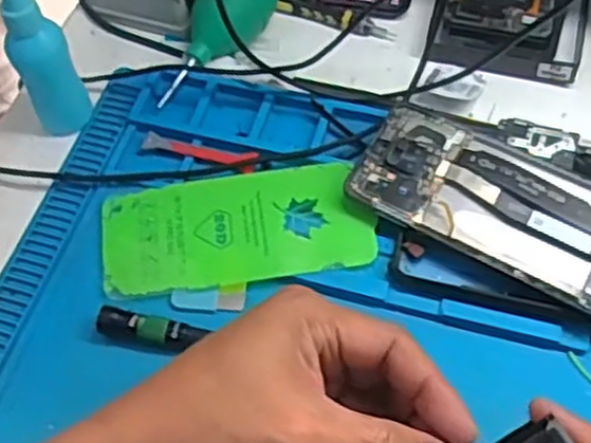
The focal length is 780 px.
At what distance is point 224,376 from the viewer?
30.0 centimetres

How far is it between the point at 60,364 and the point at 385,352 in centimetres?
19.1

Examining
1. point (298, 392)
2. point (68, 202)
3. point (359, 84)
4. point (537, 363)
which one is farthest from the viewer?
point (359, 84)

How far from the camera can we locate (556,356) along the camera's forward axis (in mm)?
424

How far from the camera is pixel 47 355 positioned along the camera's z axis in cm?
42.4

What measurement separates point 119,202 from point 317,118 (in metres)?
0.137

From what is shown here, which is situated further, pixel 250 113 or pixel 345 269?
pixel 250 113

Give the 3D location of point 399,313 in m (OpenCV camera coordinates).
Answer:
(0.058, 0.051, 0.437)

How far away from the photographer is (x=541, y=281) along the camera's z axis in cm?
41.7

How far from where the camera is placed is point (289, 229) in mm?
457

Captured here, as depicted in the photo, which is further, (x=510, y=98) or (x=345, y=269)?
(x=510, y=98)

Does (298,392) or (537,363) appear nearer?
(298,392)

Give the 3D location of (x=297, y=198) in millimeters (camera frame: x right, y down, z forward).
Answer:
(1, -14, 469)

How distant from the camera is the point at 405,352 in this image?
12.84 inches

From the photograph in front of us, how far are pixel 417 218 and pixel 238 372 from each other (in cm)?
17.8

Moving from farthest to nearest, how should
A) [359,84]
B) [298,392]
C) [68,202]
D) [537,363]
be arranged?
[359,84]
[68,202]
[537,363]
[298,392]

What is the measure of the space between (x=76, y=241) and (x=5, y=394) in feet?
0.318

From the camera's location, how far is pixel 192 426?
0.297 m

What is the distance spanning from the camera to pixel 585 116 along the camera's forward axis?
0.518 m

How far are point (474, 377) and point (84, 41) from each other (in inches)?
13.72

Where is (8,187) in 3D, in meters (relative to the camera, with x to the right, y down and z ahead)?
(-0.179, -0.021, 0.484)

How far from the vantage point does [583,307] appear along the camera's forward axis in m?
0.412

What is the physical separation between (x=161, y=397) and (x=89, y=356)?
0.133m
